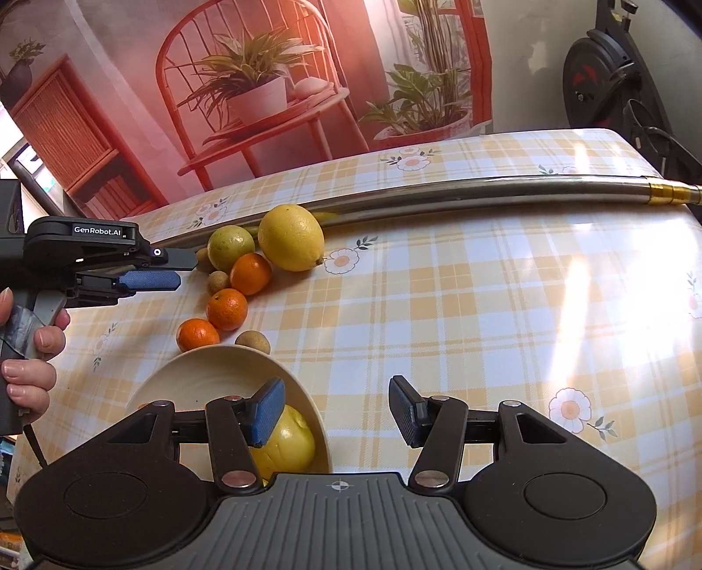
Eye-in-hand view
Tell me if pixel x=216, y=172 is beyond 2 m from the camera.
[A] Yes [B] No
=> [B] No
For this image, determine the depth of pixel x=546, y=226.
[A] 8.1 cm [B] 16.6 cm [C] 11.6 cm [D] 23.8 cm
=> [D] 23.8 cm
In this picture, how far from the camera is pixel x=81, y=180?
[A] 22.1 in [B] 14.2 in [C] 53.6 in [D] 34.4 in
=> [A] 22.1 in
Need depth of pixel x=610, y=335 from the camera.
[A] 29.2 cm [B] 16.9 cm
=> [B] 16.9 cm
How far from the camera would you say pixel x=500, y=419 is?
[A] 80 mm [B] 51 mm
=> [A] 80 mm
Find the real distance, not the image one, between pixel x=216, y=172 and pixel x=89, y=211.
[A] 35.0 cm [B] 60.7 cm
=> [A] 35.0 cm
